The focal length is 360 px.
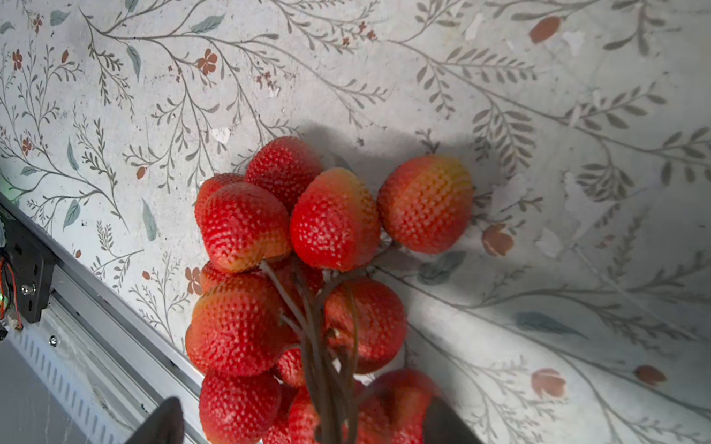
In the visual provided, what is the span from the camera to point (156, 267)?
242 mm

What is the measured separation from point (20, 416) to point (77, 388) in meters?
0.12

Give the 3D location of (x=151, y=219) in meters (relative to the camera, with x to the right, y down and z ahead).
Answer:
(-0.147, -0.002, 0.241)

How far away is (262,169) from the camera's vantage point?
16.2cm

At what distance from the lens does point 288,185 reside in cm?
16.1

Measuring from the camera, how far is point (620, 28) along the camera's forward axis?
144 millimetres

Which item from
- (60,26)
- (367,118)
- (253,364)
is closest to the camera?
(253,364)

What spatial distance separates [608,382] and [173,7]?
0.966 ft

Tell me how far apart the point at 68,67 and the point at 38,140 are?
0.244 ft

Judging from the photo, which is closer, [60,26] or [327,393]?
[327,393]

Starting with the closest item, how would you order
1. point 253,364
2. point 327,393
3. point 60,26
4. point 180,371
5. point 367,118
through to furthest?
point 327,393
point 253,364
point 367,118
point 180,371
point 60,26

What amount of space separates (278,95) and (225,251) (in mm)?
101

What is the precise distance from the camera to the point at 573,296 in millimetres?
155

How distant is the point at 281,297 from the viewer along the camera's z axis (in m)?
0.14

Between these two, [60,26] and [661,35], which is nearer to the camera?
[661,35]

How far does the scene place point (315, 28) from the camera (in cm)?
18.6

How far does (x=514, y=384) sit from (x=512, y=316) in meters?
0.03

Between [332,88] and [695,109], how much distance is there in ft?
0.45

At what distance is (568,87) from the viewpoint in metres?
0.15

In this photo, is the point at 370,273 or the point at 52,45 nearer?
the point at 370,273

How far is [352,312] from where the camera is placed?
147mm

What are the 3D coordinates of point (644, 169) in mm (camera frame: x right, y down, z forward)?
(102, -18, 145)

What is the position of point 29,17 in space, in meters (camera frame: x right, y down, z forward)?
(-0.297, -0.174, 0.285)
